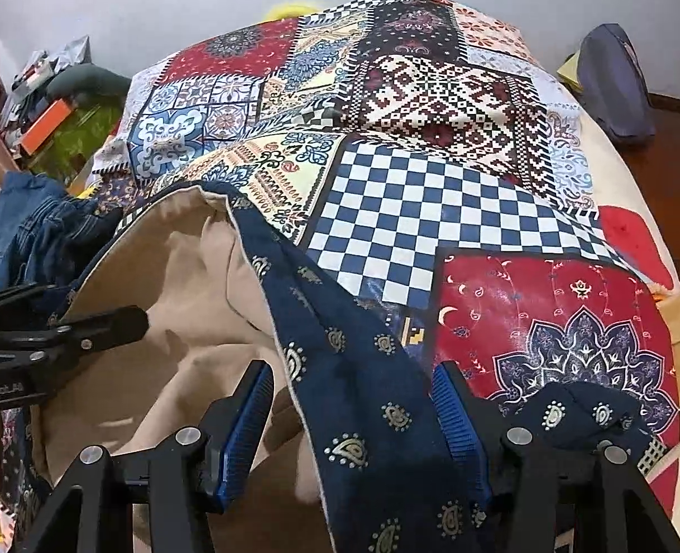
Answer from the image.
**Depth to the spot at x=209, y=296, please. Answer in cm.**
Approx. 17.5 cm

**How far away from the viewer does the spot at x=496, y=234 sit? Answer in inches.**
Approx. 8.8 in

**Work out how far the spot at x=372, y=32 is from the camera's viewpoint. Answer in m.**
Approx. 0.413 m

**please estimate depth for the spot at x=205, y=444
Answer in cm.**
Approx. 7.0 cm

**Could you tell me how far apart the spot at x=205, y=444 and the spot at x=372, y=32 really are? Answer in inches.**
Approx. 21.0 in

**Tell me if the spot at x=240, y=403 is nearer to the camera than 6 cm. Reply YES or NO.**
NO

